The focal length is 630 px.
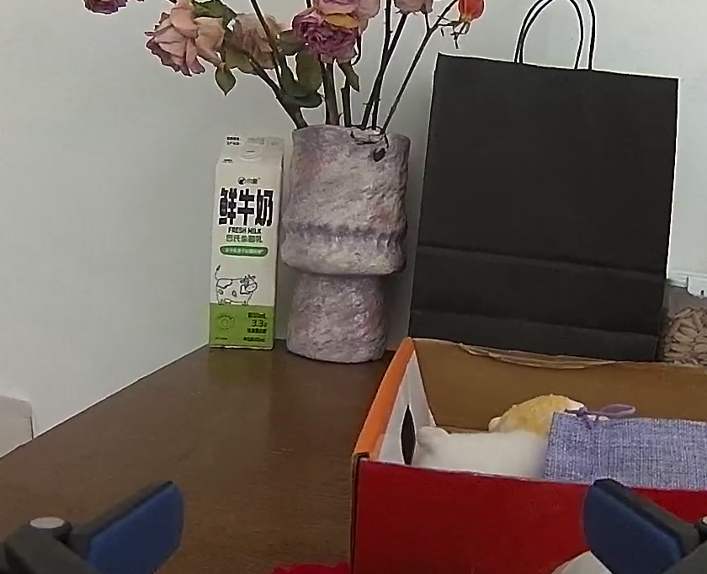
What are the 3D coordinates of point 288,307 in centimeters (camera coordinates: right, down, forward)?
(-7.5, 2.3, 72.1)

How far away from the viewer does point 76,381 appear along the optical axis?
85.8 centimetres

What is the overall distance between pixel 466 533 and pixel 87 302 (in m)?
0.75

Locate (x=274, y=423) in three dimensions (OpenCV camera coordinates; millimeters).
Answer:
(-60, 103, 468)

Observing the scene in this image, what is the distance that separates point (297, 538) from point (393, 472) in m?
0.11

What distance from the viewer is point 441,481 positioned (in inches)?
8.64

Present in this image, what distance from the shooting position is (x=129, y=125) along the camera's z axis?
31.52 inches

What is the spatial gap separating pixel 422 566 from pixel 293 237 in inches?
18.37

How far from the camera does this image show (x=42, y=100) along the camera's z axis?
2.705ft

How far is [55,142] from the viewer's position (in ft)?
2.71

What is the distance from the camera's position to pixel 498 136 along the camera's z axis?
0.61m

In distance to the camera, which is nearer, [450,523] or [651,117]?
[450,523]

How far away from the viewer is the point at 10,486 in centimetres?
31.9

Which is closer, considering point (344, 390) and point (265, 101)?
point (344, 390)

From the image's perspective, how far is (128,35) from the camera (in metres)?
0.79

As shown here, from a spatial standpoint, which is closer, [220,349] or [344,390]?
[344,390]

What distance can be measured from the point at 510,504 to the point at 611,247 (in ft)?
1.44
